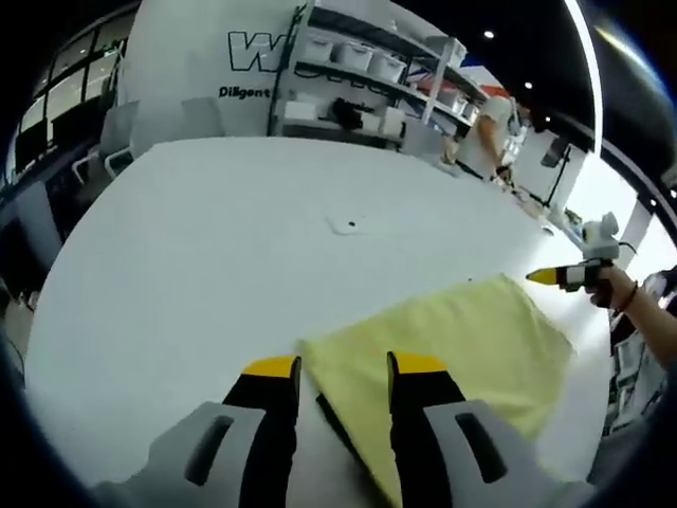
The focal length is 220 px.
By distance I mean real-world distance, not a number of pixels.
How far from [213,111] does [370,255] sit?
1817 millimetres

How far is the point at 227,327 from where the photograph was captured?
16.1cm

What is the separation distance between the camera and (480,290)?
0.275 meters

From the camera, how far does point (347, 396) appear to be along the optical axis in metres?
0.137

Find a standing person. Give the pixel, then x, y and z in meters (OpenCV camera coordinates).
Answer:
(492, 132), at (1.002, -0.815, 1.106)

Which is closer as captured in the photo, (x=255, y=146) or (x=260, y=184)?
(x=260, y=184)

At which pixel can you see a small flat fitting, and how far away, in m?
(344,224), 0.327 m

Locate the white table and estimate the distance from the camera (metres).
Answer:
[190,265], 0.198 metres

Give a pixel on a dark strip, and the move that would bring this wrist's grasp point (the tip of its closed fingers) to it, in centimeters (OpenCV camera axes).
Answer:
[339,423], offset (-0.1, 6.7, -0.1)

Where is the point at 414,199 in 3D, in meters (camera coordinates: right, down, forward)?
(0.162, -0.125, 0.491)

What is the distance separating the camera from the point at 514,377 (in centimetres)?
16.8

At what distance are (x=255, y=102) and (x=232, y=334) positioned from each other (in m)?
2.387

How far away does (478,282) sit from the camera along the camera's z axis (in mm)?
294

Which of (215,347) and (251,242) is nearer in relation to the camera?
(215,347)

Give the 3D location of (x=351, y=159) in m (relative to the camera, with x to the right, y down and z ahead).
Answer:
(0.025, -0.290, 0.648)

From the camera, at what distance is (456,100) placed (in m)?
2.044

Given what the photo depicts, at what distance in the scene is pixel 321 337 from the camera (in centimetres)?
17.8

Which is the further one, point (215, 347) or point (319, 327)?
point (319, 327)

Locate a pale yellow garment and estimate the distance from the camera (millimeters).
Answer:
(444, 349), 188 millimeters

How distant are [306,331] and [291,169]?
38.4 centimetres

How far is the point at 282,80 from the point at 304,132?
0.624 metres

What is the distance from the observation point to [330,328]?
0.188 meters
